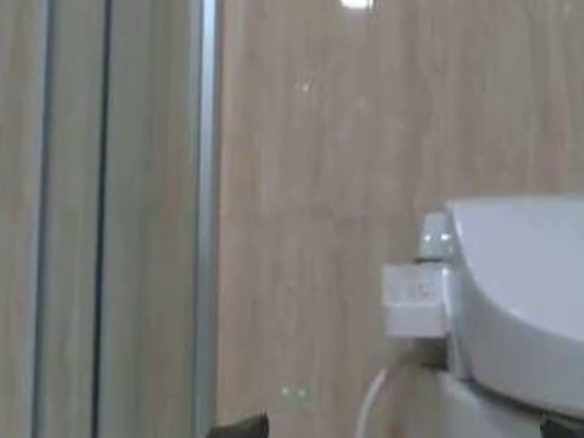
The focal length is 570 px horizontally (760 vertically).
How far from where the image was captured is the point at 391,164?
1086 millimetres

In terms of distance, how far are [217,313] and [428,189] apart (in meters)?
0.438

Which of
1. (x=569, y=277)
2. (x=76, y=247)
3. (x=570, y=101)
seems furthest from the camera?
(x=570, y=101)

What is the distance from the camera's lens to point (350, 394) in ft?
3.456

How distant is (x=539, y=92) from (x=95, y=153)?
2.628 feet

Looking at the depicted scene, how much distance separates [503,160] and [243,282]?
0.529 meters

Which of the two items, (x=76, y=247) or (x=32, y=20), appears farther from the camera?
(x=32, y=20)

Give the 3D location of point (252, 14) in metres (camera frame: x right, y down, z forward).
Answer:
(-0.072, -0.298, 1.144)

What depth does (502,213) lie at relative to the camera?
72.2 cm

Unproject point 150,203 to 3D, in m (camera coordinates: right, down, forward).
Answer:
(-0.256, -0.022, 1.110)

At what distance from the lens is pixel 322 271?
108.4 cm

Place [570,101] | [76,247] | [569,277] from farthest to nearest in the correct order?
[570,101], [76,247], [569,277]

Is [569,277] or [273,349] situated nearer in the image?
[569,277]

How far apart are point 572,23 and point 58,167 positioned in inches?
36.72

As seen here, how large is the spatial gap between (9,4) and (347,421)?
34.73 inches

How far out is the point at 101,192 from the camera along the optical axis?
733 mm

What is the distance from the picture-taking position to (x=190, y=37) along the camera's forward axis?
1.144 metres

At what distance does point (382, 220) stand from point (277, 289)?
22.2 cm

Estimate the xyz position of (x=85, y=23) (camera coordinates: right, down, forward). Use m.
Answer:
(-0.244, -0.176, 0.734)

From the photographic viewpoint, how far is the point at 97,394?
2.353 feet

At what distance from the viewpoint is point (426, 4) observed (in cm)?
110.6

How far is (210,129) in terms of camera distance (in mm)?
1113

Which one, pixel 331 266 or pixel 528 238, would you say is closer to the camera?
pixel 528 238
